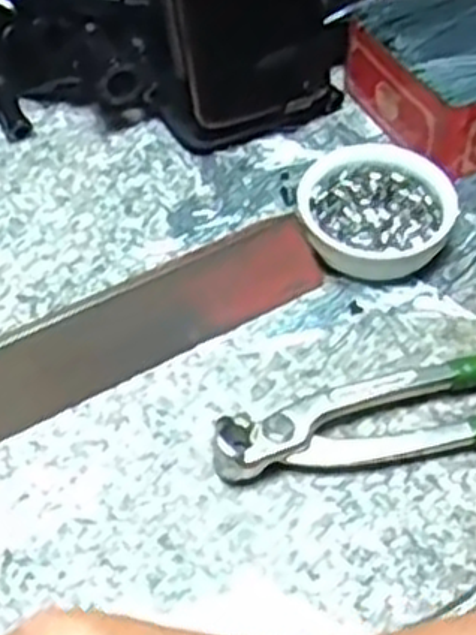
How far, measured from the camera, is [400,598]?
1.241ft

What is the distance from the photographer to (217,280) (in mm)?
462

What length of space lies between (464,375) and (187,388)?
4.63 inches

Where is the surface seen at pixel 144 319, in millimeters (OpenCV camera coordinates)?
(-40, 1, 448)

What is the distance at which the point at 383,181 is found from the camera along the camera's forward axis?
50.4cm

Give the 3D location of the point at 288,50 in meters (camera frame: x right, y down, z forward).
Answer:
(0.026, -0.138, 0.535)

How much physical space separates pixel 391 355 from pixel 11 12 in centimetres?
28.9

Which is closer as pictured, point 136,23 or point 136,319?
point 136,319

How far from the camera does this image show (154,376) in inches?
17.54

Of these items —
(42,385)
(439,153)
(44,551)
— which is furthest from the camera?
(439,153)

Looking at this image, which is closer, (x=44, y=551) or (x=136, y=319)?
(x=44, y=551)

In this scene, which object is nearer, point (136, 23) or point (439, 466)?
point (439, 466)

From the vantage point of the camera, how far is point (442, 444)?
1.370 feet

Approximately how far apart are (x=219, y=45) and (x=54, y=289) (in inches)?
5.82

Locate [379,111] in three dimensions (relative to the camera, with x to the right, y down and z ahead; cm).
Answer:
(7.6, -11.1, 55.3)

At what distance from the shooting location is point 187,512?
0.401 meters

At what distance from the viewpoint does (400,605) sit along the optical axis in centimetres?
37.6

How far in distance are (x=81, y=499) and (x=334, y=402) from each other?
0.108 metres

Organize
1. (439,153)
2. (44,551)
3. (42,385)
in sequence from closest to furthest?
(44,551) → (42,385) → (439,153)

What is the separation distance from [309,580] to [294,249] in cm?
16.1

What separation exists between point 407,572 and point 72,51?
1.050ft

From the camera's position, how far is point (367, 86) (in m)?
0.553

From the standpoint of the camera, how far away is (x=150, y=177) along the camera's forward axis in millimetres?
531
